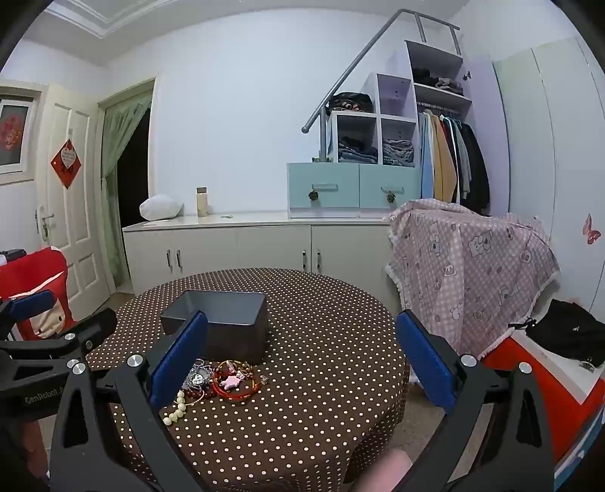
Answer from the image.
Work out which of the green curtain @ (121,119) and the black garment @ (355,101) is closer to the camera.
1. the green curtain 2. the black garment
2.
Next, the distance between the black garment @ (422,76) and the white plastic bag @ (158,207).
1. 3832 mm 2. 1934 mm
2.
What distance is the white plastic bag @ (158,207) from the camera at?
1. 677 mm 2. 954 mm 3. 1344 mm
3.
